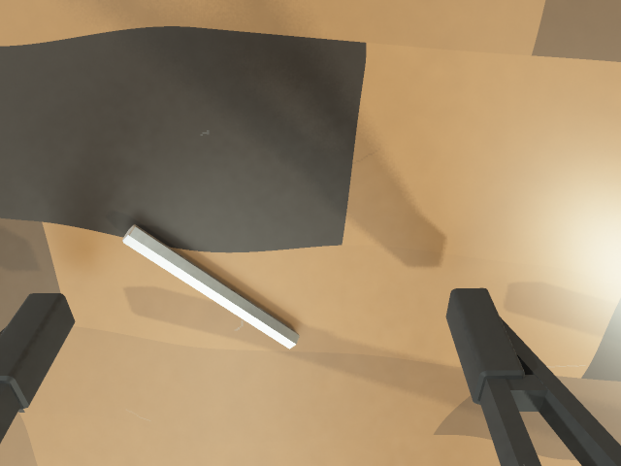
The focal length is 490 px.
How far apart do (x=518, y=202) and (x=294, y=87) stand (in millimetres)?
42

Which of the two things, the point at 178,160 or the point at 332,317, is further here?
the point at 332,317

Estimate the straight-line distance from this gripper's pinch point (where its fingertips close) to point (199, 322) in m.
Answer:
0.019

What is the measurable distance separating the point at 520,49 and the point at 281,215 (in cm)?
4.4

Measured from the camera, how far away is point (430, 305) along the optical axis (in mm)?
96

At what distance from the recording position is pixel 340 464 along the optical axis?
130 millimetres

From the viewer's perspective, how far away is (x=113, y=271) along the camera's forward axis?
91mm

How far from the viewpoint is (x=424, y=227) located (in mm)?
85

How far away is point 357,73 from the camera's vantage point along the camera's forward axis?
70 millimetres

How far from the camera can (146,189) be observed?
81mm

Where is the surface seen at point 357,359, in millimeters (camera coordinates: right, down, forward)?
(10, 27, 106)

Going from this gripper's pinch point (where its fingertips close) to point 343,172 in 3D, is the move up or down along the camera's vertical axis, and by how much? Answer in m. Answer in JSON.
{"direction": "up", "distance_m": 0.022}

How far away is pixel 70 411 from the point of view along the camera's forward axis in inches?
4.59

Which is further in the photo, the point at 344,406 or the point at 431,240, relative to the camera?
the point at 344,406

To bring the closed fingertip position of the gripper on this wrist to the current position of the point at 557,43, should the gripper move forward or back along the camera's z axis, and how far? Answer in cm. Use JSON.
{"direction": "back", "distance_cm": 1.9}

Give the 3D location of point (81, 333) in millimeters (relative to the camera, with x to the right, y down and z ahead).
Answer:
(-47, 21, 101)

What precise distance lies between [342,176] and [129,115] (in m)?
0.034

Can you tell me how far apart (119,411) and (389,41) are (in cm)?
10.1

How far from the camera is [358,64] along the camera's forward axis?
69mm

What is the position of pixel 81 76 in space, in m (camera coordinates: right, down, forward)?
(-0.033, -0.022, 0.070)

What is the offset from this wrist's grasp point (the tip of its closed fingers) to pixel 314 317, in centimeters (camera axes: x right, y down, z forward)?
(1.0, 0.4, 1.2)

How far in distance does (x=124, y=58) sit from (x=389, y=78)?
37 millimetres

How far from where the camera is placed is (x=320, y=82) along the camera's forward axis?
2.77 inches

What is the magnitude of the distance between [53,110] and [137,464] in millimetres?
99
